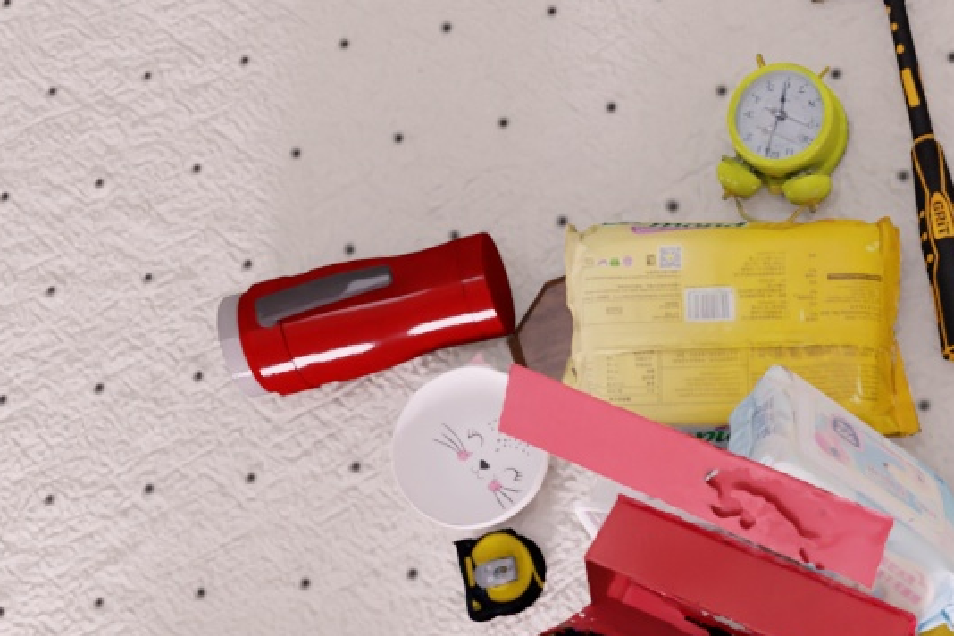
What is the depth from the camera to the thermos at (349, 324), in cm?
116.8
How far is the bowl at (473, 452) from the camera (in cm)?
116.2
